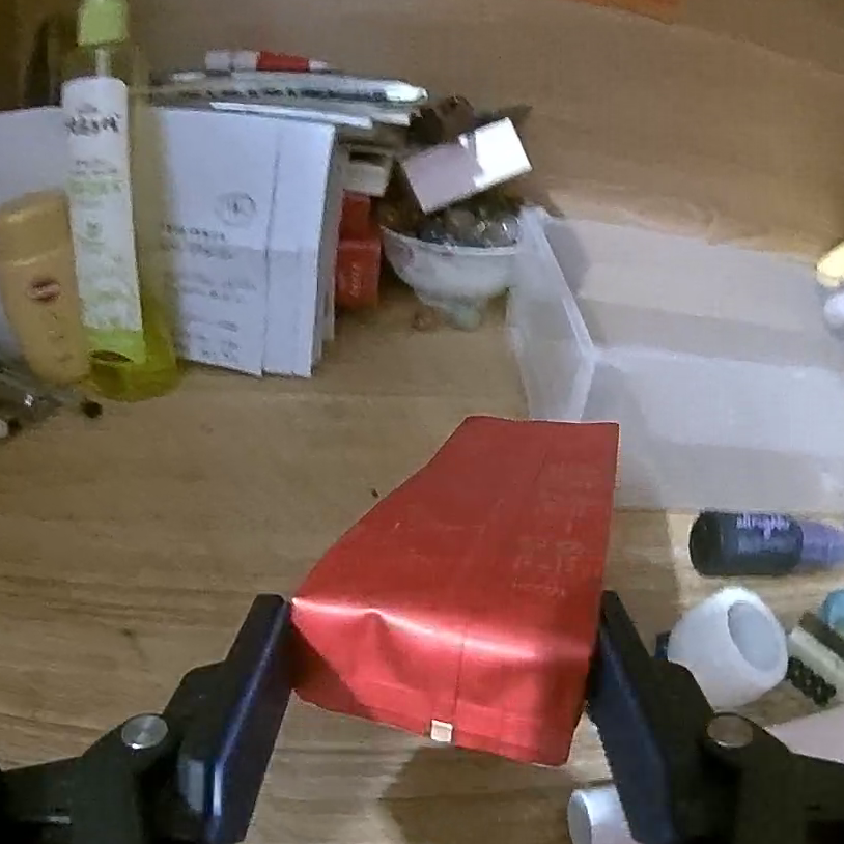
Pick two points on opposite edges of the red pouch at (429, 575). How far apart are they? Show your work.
True span ≈ 5.3 cm
Endpoints: (319, 561), (600, 597)
Apparent span = √((600 - 319)² + (597 - 561)²) = 283 px
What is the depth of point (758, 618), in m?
0.193
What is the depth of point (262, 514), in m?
0.247
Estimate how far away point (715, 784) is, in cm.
6.6
